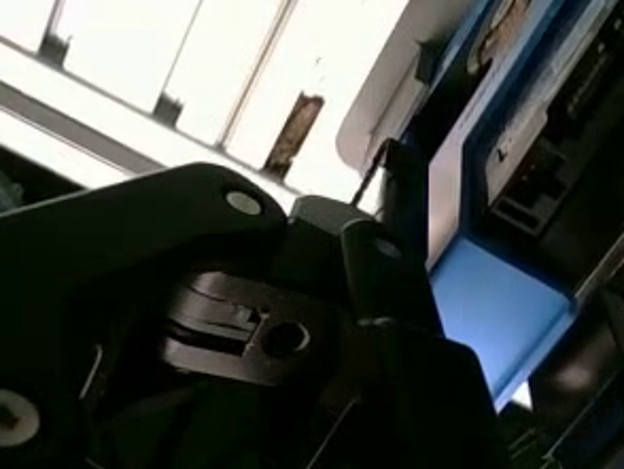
depth order the spot at pixel (423,39) vs the spot at pixel (73,408) - farther = The spot at pixel (423,39)
the spot at pixel (499,192) camera distance = 12cm
spatial distance the spot at pixel (423,39) to the spot at pixel (5,28) = 13cm
